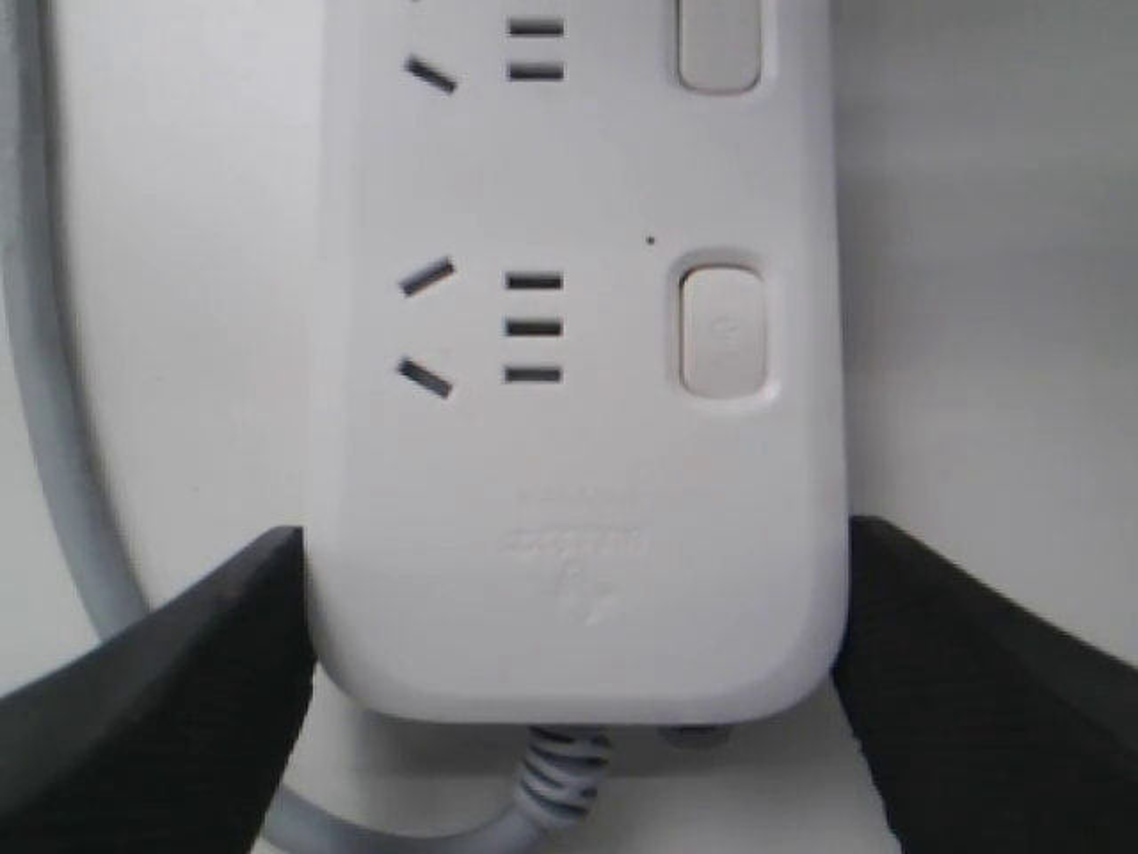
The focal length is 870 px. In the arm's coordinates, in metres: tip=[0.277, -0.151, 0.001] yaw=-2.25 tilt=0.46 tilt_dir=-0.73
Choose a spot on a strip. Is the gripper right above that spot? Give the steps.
Strip: at (569, 536)
Going straight down, the gripper lands at: (578, 621)
Gap right in the picture ≈ -0.001 m
Gap up in the picture ≈ 0.012 m
Picture right, in the arm's axes = (cos(yaw), sin(yaw)) = (cos(-2.25), sin(-2.25)) = (-0.628, -0.778)
Picture up, in the arm's axes = (-sin(yaw), cos(yaw)) = (0.778, -0.628)
Move = gap right * picture right + gap up * picture up = -0.001 * (-0.628, -0.778) + 0.012 * (0.778, -0.628) = (0.010, -0.007) m
New position = tip + move = (0.277, -0.151) + (0.010, -0.007) = (0.287, -0.158) m
Length of the move = sqrt(0.010^2 + (-0.007)^2) = 0.012 m
Lined up (within 0.02 m)? 0.012 < 0.02, so yes
